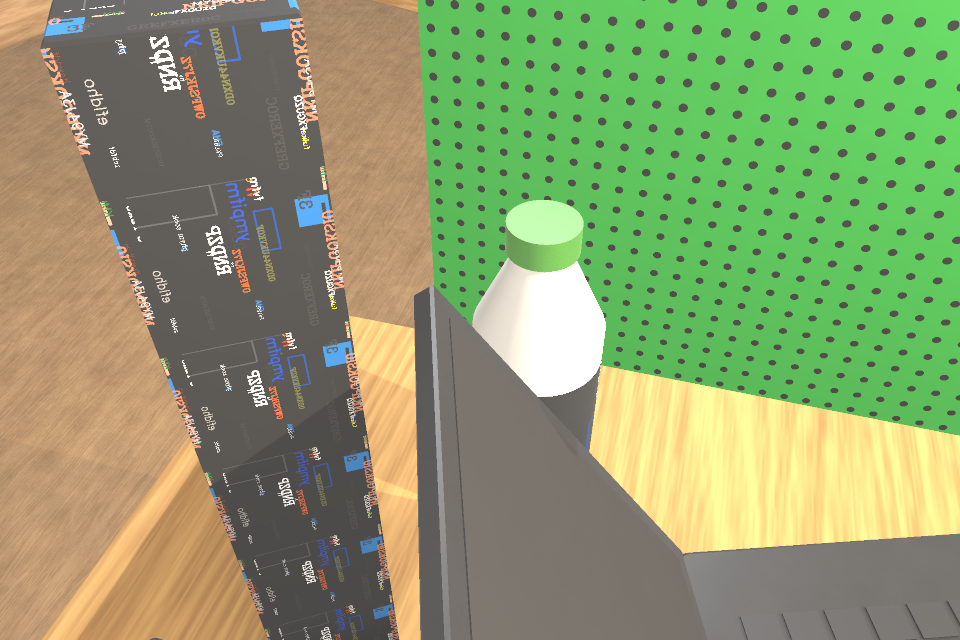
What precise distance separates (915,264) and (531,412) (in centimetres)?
59.0

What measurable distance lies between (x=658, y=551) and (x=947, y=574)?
0.470ft

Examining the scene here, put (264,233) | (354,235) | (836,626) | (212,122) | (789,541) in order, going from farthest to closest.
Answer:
(354,235) > (789,541) > (836,626) > (264,233) > (212,122)

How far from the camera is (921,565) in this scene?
14.73 inches

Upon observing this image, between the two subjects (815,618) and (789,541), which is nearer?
(815,618)

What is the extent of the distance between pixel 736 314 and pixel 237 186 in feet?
2.321

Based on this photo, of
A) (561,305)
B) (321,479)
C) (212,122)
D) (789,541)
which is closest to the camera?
(212,122)

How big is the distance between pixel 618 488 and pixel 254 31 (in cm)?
23.8

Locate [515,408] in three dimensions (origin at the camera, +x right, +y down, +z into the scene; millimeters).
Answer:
(12, 30, 272)

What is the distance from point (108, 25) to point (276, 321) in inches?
3.39

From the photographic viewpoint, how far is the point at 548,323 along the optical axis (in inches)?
12.47

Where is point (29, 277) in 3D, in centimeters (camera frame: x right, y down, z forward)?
(-105.8, -10.0, 188.1)

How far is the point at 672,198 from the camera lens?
2.481 feet

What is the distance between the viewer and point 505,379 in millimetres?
277

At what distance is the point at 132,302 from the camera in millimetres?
1811

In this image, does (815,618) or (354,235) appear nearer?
(815,618)

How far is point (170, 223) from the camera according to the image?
0.639 feet

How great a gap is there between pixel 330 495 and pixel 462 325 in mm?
77

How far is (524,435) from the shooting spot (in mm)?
268

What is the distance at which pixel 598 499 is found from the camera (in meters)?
0.305

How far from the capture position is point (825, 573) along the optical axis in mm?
371

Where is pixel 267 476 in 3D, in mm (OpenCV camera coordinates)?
(-70, 52, 264)

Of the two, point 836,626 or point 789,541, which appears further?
point 789,541
